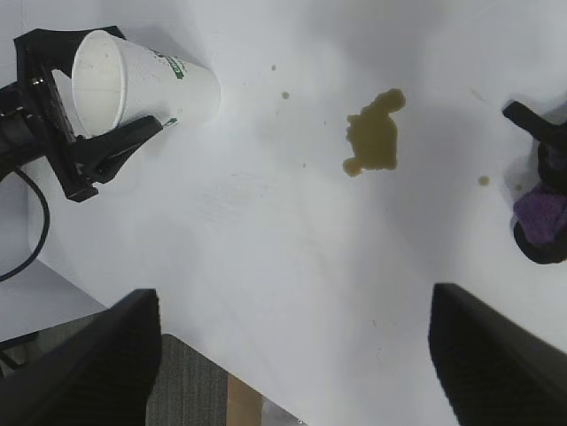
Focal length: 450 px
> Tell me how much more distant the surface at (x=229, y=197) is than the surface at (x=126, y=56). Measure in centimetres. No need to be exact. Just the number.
11
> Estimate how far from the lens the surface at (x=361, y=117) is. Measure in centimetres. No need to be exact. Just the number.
36
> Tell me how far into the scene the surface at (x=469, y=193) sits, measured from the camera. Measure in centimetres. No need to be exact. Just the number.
31
